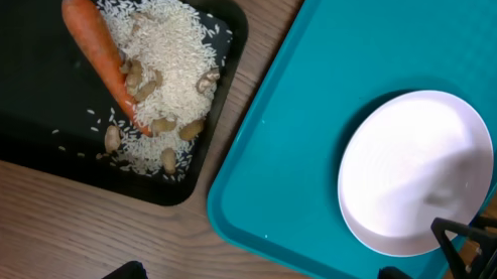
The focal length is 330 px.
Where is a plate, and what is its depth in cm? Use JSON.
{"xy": [415, 172], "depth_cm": 37.0}
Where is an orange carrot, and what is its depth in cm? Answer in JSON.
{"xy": [84, 20], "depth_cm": 26.1}
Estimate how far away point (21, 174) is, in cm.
30.4
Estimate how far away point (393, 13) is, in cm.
32.7
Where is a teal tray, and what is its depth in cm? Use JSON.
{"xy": [480, 40], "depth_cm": 35.1}
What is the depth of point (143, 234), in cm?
33.7
